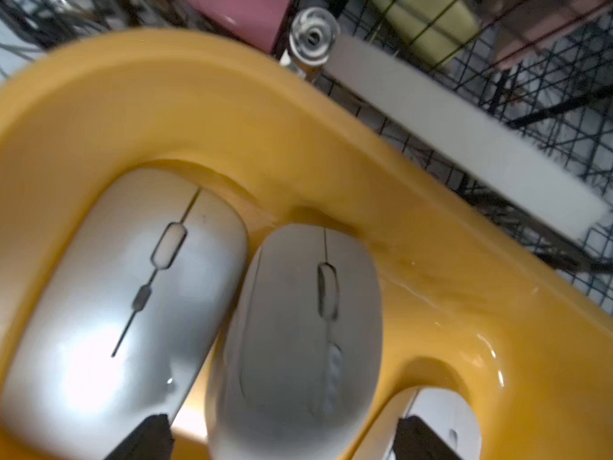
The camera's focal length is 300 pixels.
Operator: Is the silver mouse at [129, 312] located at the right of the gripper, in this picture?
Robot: no
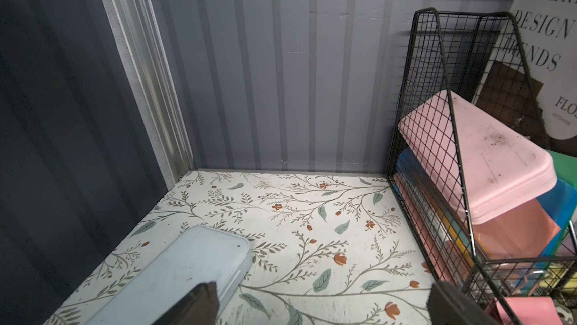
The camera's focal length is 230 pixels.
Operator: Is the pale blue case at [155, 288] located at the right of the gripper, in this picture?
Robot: no
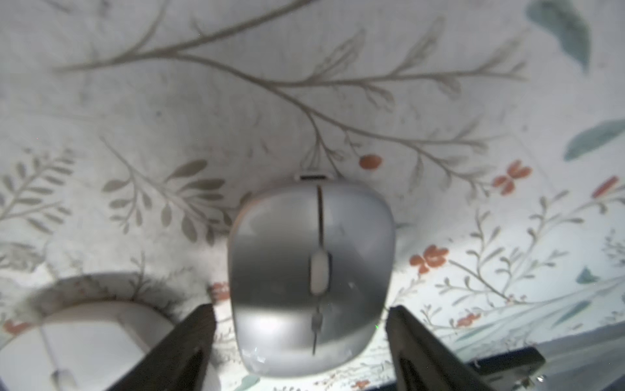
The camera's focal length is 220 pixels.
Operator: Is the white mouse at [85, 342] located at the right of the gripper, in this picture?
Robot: no
